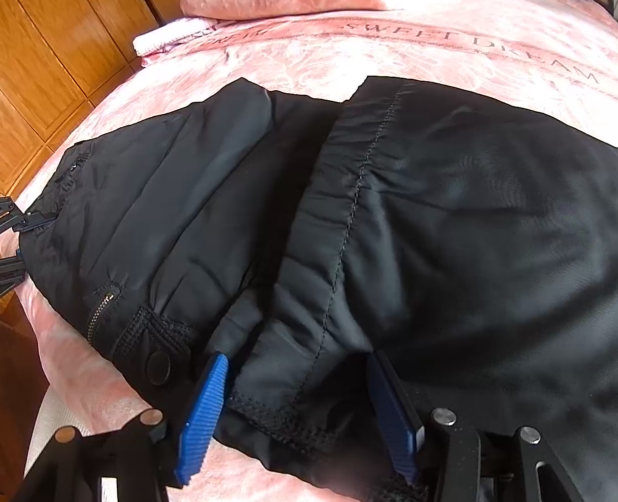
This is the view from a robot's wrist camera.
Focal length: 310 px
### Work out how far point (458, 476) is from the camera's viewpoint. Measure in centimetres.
It's 4.7 centimetres away.

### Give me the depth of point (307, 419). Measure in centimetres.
Maybe 10.1 centimetres.

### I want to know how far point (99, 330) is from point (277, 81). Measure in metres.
Close to 0.317 metres.

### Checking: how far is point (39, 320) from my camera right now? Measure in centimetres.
Close to 21.3 centimetres.

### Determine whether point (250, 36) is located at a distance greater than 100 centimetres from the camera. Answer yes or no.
no

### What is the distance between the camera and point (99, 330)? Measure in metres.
That's 0.149 metres.

